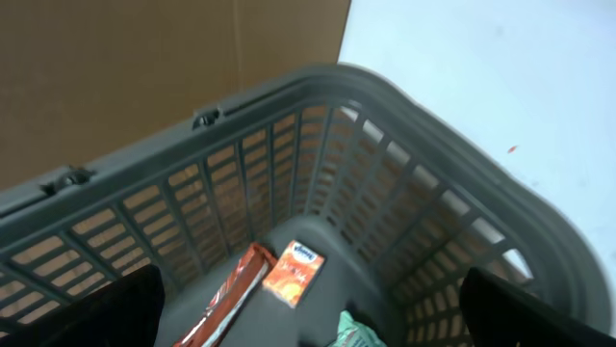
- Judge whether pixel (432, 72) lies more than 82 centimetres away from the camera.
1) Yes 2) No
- 2
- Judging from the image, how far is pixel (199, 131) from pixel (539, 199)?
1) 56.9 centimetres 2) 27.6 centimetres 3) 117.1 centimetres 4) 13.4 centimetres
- 2
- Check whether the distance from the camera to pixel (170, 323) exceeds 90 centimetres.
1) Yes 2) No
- 2
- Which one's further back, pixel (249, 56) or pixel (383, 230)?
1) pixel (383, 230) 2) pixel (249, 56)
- 2
